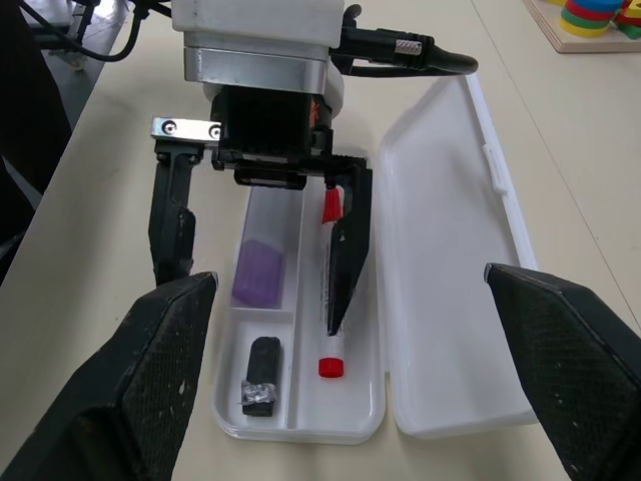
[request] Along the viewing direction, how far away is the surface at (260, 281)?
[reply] 23.1 centimetres
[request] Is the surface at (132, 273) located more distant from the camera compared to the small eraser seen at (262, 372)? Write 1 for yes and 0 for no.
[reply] 1
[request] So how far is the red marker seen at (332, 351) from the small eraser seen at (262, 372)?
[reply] 3.8 centimetres
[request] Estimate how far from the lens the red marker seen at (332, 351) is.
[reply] 21.4 centimetres
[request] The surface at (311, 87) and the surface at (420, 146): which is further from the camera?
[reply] The surface at (420, 146)
